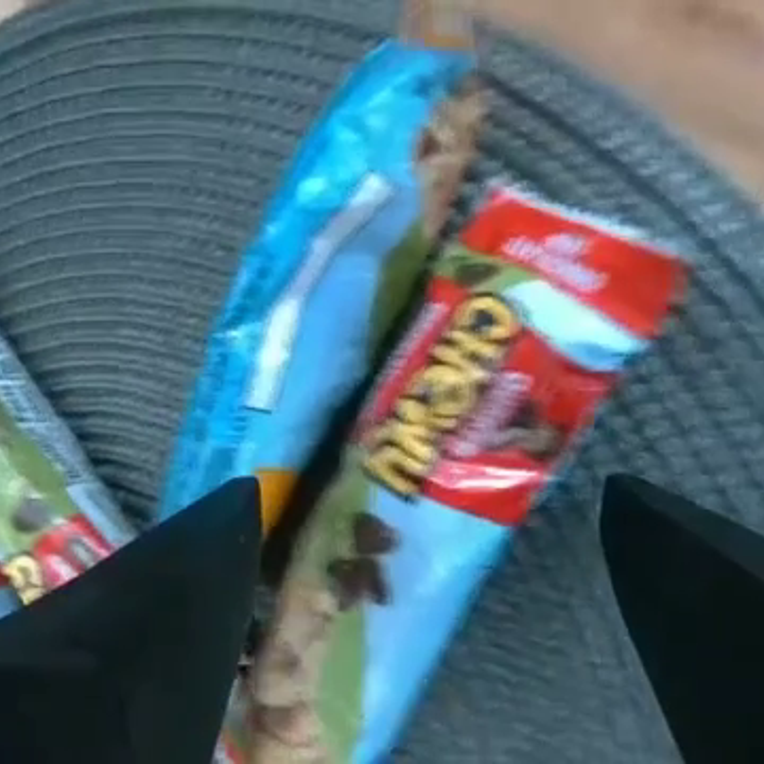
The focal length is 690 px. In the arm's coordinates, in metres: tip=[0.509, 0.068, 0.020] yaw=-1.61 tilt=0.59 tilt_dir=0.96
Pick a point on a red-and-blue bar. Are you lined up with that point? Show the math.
Red-and-blue bar: pixel (463, 459)
Spot straight below the gripper: (433, 500)
Offset right in the image ≈ 0.007 m
Offset up in the image ≈ 0.008 m
Image right, in the arm's axes = (cos(yaw), sin(yaw)) = (cos(-1.61), sin(-1.61)) = (-0.039, -0.999)
Image up, in the arm's axes = (-sin(yaw), cos(yaw)) = (0.999, -0.039)
Move = offset right * image right + offset up * image up = 0.007 * (-0.039, -0.999) + 0.008 * (0.999, -0.039) = (0.008, -0.007) m
Goal = tip + move = (0.509, 0.068) + (0.008, -0.007) = (0.517, 0.061) m
Distance to move = sqrt(0.008^2 + (-0.007)^2) = 0.011 m
Lined up (within 0.02 m)? 0.011 < 0.02, so yes
